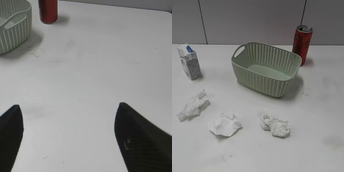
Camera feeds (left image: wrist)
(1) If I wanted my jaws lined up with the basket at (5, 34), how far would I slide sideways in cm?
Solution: 13.2 centimeters to the left, roughly.
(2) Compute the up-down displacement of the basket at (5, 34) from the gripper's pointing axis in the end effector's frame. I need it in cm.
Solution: It's 0.3 centimeters up.
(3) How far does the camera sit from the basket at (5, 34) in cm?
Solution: 38.7 centimeters.
